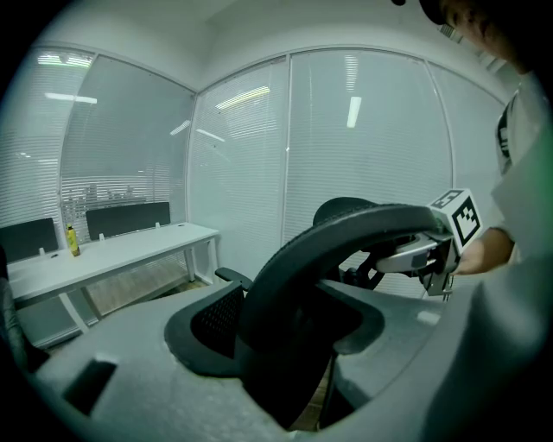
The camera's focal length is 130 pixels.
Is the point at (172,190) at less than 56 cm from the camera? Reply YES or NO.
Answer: NO
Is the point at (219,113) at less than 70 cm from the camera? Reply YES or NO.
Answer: NO
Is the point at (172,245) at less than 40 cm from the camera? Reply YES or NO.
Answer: NO
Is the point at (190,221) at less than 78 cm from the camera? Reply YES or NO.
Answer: NO
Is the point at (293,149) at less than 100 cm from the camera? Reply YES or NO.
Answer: YES
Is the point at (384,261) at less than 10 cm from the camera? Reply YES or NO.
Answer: NO
